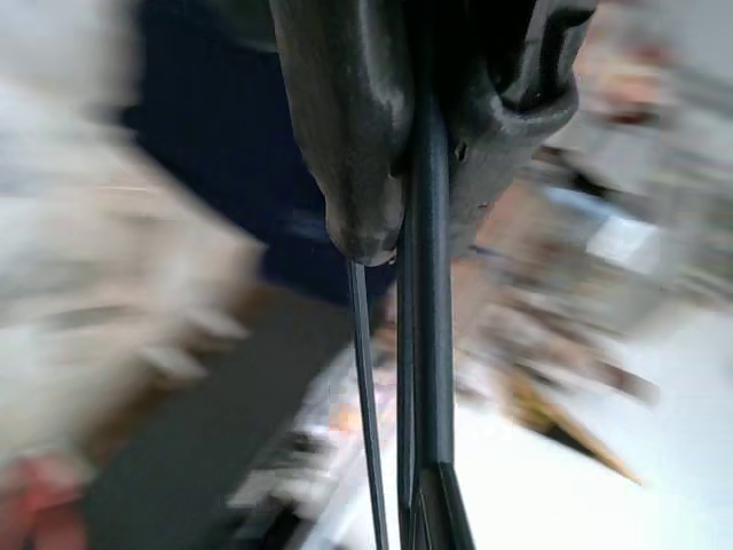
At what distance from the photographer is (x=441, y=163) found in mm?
62

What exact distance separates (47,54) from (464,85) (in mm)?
1039

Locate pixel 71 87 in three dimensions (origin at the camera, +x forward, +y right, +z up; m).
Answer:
(0.859, -0.561, 0.363)

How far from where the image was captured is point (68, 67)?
33.32 inches

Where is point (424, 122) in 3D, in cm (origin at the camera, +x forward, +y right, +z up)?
(6.1, 0.7, 2.1)

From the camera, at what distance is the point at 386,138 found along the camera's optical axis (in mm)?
62

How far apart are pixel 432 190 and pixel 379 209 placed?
0.046 feet

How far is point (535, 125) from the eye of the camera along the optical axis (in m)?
0.062

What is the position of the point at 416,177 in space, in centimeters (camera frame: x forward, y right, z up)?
(6.2, 0.6, 1.4)

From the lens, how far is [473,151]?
0.206 feet

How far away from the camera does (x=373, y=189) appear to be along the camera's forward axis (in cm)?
7.0

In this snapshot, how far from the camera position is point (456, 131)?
6.1 centimetres

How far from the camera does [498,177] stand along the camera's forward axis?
0.070 meters

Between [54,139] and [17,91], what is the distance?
0.091 meters

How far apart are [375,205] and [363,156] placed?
0.010 m

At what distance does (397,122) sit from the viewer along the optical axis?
0.060 meters
